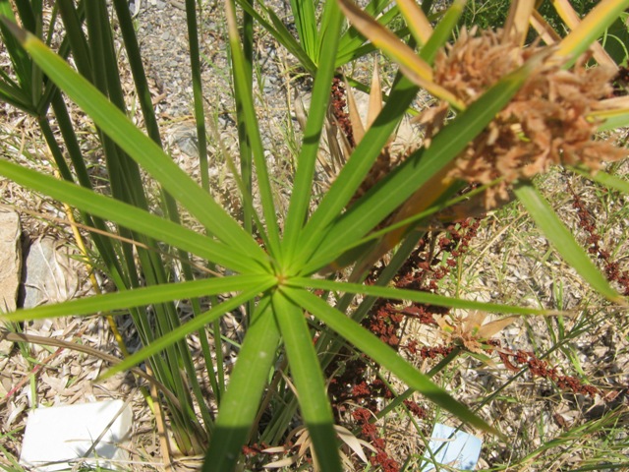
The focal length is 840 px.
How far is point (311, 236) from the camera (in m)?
0.56
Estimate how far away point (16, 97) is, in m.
0.65
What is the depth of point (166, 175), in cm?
53.2
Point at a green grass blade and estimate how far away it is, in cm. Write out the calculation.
Position in the image: (410, 295)
Edges: (288, 281), (547, 313)
Size in the image = √((547 − 288)² + (313 − 281)²) = 261 px
Real size ≈ 15.3 cm
Depth = focal length × real size / size in the image = 840 × 15.3 / 261 = 49.2 cm
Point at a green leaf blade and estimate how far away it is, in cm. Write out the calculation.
Position in the image: (384, 355)
Edges: (286, 288), (494, 432)
Size in the image = √((494 − 286)² + (432 − 288)²) = 253 px
Real size ≈ 14.8 cm
Depth = focal length × real size / size in the image = 840 × 14.8 / 253 = 49.1 cm
